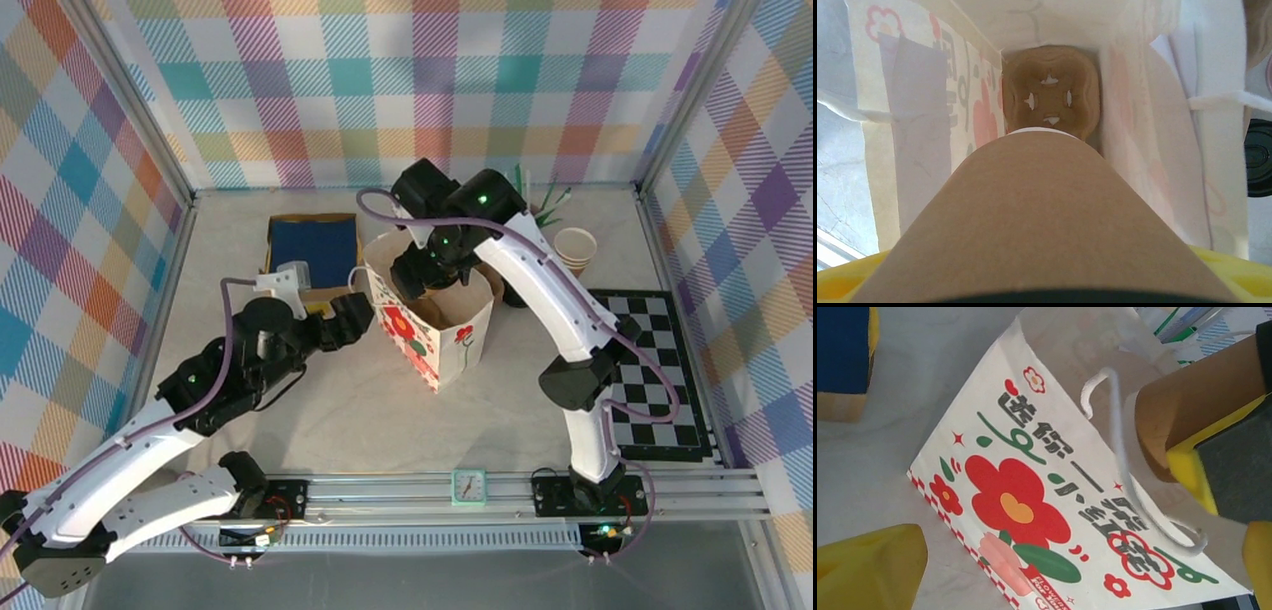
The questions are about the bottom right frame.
Question: Is the takeout coffee at (1195, 407) left or right of the robot hand?
(1) left (2) right
Answer: 2

Question: how much further forward from the fingertips to the takeout coffee at (1195, 407)
(1) 9 cm (2) 18 cm
Answer: 1

